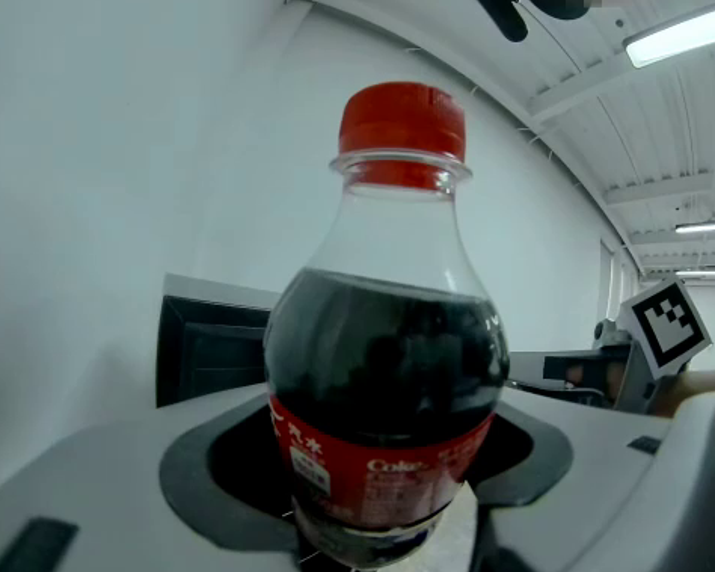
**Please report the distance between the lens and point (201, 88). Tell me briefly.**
The range from the camera to point (201, 88) is 66.6 cm.

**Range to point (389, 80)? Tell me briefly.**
Seen from the camera, point (389, 80) lies at a depth of 106.1 cm.

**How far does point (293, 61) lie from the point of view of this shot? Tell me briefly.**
From the lens, point (293, 61) is about 86.2 cm away.

